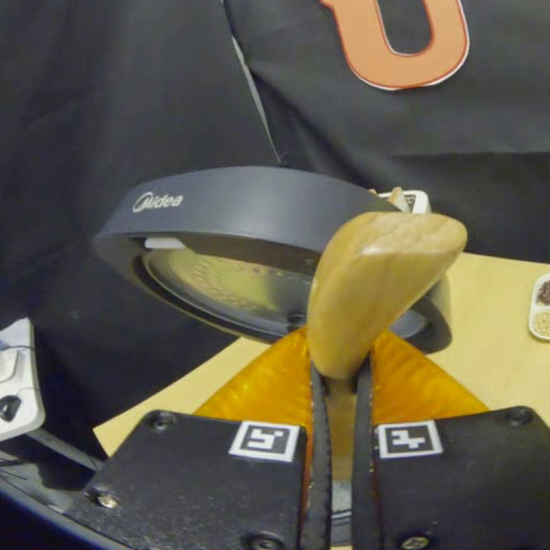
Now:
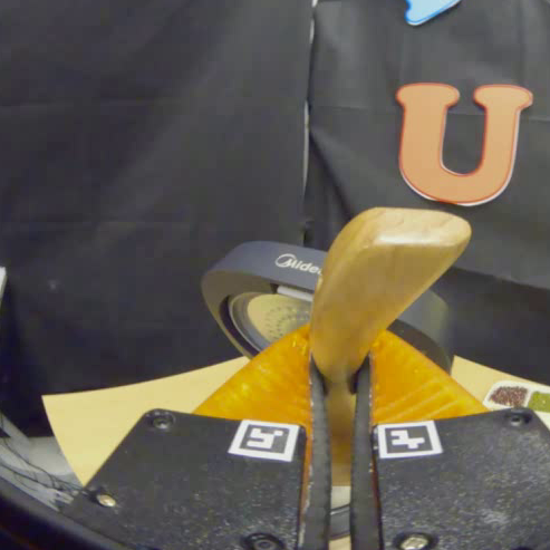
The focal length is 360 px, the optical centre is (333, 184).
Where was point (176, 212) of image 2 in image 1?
hidden
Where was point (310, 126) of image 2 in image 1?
[247, 62]
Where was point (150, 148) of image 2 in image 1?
[102, 145]
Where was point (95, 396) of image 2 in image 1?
[137, 412]
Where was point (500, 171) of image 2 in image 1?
[456, 37]
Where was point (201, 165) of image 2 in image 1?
[159, 142]
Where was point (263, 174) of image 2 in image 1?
[219, 127]
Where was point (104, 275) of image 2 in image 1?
[115, 284]
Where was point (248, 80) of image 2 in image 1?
[166, 42]
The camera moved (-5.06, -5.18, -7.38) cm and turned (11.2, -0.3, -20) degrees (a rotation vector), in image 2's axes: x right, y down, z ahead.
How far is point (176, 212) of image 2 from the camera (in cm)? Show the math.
In image 1: hidden, so can't triangulate
Depth by eye ≈ 107.7 cm
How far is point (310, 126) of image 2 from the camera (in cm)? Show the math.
In image 1: (247, 62)
Lens distortion: too large to triangulate
Depth by eye ≈ 95.8 cm
